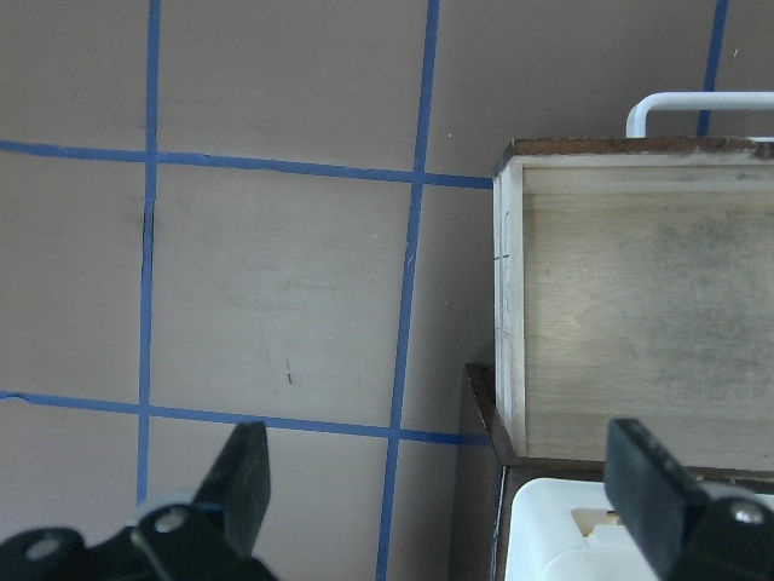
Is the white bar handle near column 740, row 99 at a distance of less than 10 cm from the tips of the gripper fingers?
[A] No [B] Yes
A
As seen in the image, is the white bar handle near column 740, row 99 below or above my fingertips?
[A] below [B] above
B
